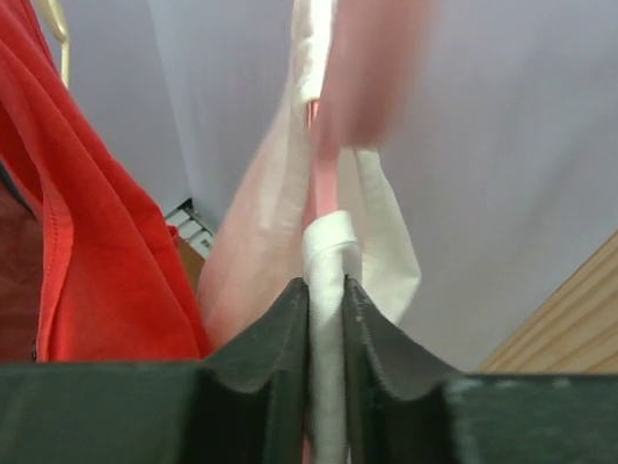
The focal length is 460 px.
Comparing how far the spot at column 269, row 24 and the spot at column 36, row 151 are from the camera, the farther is the spot at column 269, row 24.
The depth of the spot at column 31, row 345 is 11.5 inches.
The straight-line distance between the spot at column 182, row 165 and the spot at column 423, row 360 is 26.0 inches.
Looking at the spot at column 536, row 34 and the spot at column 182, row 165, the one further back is the spot at column 182, row 165.
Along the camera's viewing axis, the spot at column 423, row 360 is 3.1 inches out.
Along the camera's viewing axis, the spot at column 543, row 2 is 8.8 inches out.
